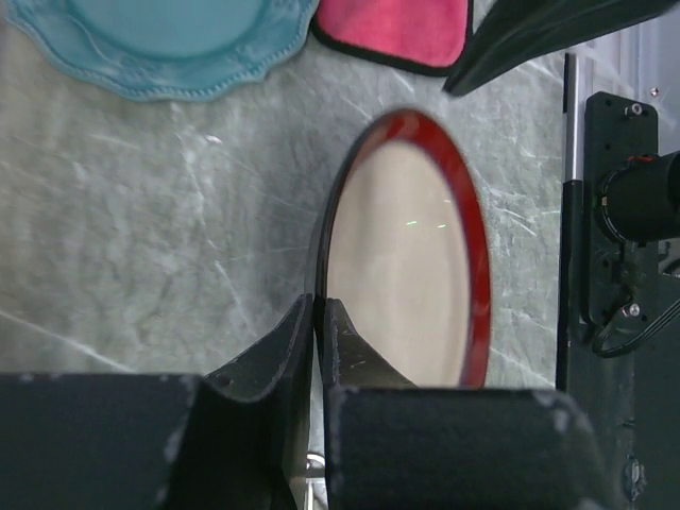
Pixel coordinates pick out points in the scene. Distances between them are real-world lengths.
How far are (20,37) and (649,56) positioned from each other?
509 mm

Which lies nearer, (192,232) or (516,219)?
(192,232)

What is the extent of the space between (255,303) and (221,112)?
133 millimetres

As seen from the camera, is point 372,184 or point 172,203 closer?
point 372,184

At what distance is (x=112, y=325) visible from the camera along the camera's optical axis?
9.98 inches

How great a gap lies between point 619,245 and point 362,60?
0.26m

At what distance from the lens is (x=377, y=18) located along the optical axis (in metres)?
0.31

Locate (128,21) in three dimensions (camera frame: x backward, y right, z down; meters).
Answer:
(-0.270, -0.138, -0.155)

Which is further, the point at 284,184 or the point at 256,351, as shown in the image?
the point at 284,184

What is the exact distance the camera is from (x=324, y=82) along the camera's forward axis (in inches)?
12.03

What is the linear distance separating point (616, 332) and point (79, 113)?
0.42 meters

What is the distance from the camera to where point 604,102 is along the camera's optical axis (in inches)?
14.00

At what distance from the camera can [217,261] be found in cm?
27.3

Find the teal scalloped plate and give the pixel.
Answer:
(159, 43)

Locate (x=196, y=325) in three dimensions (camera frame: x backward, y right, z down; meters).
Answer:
(-0.265, -0.091, 0.043)

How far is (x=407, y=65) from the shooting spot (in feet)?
1.05

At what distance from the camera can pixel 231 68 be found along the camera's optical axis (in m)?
0.27

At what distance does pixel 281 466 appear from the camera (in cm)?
6.0
